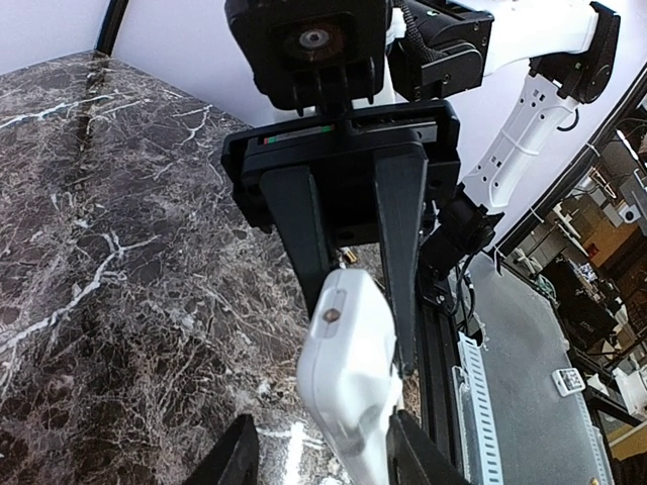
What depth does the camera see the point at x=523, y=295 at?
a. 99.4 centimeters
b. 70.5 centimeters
b.

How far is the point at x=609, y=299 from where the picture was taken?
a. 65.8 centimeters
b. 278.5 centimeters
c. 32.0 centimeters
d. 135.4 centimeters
b.

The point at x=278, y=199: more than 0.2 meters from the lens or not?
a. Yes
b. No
b.

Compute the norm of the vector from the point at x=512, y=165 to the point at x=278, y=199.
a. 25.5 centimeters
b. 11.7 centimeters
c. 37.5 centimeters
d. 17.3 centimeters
c.

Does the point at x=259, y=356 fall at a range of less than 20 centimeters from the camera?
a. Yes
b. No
b.

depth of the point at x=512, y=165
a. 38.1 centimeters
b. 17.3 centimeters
a.

